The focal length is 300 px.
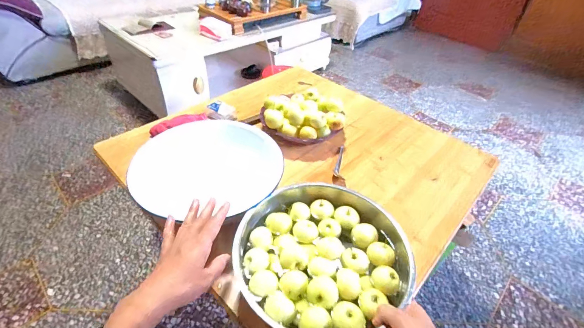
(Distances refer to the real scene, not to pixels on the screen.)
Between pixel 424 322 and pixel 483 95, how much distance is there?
8.131ft

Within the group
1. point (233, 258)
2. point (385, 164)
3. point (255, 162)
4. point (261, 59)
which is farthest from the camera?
point (261, 59)

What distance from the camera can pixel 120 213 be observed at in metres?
1.276

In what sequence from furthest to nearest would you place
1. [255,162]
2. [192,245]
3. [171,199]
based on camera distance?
[255,162]
[171,199]
[192,245]

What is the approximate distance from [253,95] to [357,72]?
1726 millimetres

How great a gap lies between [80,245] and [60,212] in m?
0.227

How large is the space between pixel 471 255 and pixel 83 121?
7.059ft

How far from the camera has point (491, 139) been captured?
6.186 ft

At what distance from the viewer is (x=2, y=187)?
1356mm

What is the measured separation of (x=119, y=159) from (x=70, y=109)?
145.3cm

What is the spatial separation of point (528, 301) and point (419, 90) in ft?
5.324

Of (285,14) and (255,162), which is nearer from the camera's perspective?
(255,162)

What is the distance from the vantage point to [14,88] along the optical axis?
2.019 m

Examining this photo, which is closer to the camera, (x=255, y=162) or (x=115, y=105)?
(x=255, y=162)

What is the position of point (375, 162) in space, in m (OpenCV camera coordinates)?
(0.221, -0.004, 0.789)

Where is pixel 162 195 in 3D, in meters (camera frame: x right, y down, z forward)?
(-0.245, 0.060, 0.564)

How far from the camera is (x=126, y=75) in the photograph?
6.541 ft

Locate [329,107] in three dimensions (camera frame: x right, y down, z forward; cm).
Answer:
(10.8, -16.5, 86.8)

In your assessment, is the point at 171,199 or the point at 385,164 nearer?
the point at 171,199

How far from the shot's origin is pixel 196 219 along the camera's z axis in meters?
0.470

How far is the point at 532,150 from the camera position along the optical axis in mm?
1825

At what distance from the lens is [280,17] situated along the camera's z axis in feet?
6.241

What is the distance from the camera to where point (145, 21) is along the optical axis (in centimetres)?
174.6
